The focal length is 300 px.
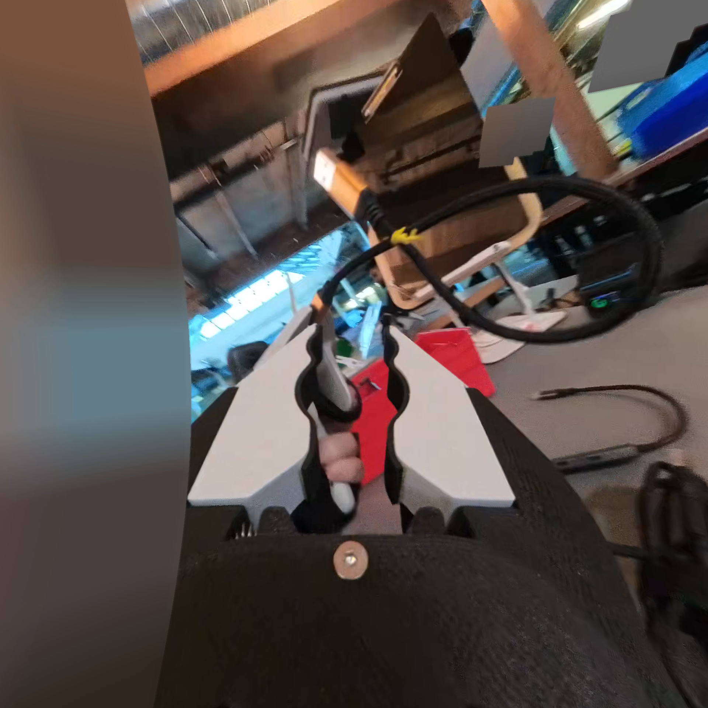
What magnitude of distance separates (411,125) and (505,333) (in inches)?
26.31

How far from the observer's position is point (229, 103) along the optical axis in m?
2.085

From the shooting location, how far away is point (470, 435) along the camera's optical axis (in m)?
0.078

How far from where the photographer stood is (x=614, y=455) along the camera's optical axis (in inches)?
8.40

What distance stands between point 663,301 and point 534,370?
17.1 centimetres

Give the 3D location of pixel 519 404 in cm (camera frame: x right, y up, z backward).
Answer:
(20.4, -6.2, -36.5)

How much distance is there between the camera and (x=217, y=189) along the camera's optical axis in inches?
132.42

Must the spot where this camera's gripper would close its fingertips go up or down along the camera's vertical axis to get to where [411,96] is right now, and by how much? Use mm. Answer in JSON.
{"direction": "up", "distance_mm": 497}

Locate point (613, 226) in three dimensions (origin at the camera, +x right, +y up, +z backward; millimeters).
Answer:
(1748, 855, -1999)

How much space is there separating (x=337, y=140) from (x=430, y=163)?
305mm

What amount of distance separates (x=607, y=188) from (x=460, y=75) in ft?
1.982

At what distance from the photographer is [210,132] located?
6.770 feet

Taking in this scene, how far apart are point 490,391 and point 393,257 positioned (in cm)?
40.3

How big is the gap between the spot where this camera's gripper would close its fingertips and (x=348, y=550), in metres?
0.112

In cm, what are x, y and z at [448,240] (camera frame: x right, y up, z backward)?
(18.8, 22.4, -58.9)

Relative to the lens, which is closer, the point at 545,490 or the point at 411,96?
the point at 545,490

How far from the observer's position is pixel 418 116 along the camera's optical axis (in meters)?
0.586

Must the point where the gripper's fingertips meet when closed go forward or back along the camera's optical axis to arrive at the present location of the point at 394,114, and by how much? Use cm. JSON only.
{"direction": "forward", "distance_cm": 47.2}

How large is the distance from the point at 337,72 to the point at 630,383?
3108 millimetres

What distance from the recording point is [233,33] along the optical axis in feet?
6.338

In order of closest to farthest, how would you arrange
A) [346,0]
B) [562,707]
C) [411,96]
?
[562,707] → [411,96] → [346,0]

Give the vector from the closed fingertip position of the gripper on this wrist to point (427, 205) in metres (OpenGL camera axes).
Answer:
(0.151, 0.293, -0.458)

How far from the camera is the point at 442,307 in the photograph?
1028mm

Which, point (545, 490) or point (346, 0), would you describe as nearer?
point (545, 490)

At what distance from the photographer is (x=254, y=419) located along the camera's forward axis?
0.083 meters

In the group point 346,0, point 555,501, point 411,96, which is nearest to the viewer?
point 555,501
